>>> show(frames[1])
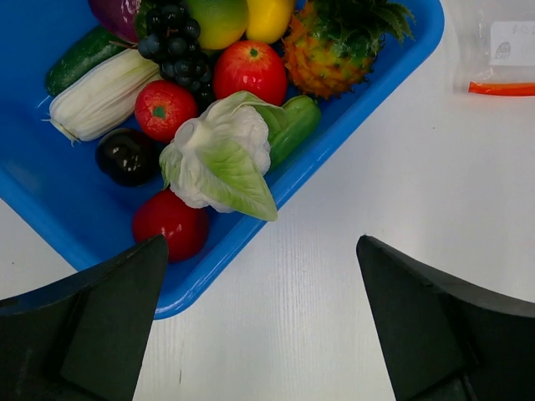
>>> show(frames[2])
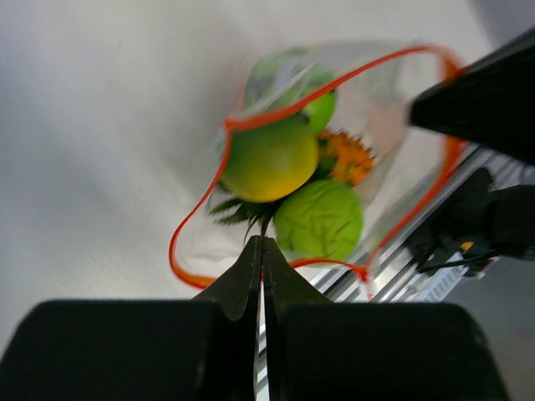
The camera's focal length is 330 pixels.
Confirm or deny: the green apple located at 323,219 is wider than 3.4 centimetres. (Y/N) Y
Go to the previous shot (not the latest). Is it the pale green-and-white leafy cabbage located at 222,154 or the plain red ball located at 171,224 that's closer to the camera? pale green-and-white leafy cabbage
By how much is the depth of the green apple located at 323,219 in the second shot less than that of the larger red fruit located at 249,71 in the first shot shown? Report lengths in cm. 8.2
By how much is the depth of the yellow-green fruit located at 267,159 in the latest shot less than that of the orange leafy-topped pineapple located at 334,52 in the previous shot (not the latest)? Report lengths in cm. 9.3
